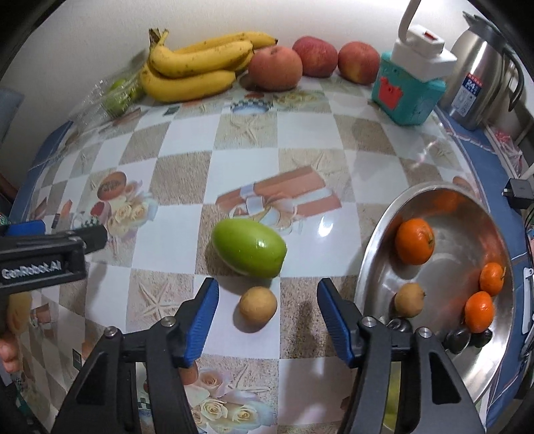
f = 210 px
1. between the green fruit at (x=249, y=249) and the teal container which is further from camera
The teal container.
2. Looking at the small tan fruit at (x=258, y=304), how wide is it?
2.5 cm.
